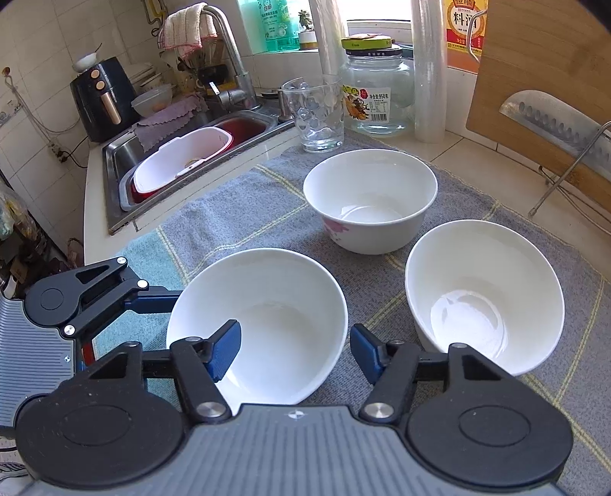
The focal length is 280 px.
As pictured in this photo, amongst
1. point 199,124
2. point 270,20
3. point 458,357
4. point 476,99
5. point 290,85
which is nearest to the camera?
point 458,357

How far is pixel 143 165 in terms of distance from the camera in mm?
516

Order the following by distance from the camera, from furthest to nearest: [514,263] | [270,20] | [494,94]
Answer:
[270,20], [494,94], [514,263]

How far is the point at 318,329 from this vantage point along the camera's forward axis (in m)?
0.158

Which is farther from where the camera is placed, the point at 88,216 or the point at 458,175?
the point at 88,216

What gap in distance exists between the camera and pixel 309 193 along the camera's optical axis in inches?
8.89

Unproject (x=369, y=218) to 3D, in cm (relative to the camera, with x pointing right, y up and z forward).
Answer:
(6.9, 4.2, 25.9)

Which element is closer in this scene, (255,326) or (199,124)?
(255,326)

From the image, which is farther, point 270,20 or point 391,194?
point 270,20

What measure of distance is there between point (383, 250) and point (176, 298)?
15.5 cm

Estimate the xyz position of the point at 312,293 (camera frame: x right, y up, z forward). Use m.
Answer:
(0.009, -0.018, 0.162)

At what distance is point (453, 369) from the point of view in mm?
70

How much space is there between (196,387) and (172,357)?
0.071ft

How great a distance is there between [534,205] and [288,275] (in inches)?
11.56

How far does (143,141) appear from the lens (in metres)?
0.797

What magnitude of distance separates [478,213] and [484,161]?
124 millimetres

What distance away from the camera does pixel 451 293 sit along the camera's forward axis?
185 millimetres

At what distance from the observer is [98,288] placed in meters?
0.157

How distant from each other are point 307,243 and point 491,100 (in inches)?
10.29

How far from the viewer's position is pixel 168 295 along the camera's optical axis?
6.89 inches

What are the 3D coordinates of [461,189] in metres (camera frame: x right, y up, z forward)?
(0.179, 0.079, 0.262)

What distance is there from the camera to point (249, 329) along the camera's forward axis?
0.570 feet
